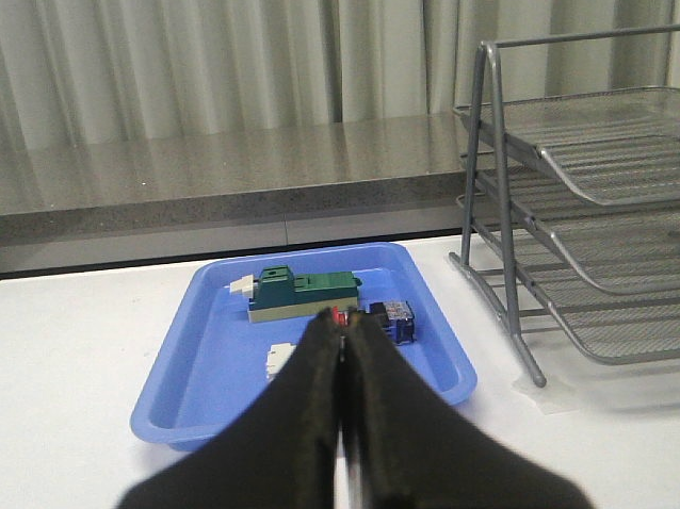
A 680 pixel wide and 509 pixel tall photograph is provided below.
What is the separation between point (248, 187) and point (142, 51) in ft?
2.25

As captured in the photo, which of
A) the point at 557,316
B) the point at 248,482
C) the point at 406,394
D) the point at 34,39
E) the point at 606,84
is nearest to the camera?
the point at 248,482

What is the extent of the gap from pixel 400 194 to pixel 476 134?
0.21 meters

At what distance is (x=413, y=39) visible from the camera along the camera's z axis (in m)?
1.22

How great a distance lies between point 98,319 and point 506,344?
0.46 meters

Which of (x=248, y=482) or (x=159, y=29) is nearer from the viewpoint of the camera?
(x=248, y=482)

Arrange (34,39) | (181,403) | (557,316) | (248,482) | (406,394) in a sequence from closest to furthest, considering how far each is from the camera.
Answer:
(248,482), (406,394), (557,316), (181,403), (34,39)

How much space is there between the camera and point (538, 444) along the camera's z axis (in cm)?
37.8

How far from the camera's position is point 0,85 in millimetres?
1189

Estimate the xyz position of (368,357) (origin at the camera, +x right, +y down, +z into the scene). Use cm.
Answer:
(0.5, 1.9, 9.7)

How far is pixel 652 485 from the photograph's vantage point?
0.34 m

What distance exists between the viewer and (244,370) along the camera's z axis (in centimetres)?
49.1

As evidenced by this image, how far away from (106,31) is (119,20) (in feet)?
0.15

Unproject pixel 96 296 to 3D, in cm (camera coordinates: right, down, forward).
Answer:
(-31.1, 5.3, 67.6)

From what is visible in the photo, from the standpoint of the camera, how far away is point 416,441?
0.07 metres

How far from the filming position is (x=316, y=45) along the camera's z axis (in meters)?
1.22

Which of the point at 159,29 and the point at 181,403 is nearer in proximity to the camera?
the point at 181,403

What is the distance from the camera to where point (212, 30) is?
1203mm

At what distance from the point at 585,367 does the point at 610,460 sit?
0.10 m

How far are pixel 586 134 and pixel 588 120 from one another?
0.07m

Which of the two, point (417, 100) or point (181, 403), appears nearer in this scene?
point (181, 403)

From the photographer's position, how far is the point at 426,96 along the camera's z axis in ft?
4.24

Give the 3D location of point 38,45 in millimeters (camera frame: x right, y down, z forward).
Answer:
(-687, -478, 1182)
